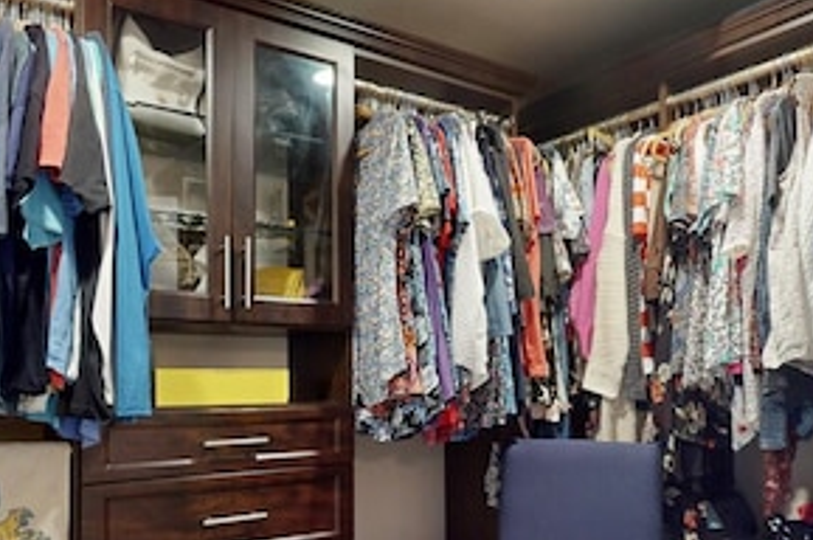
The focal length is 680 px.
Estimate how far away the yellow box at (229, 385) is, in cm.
188.6
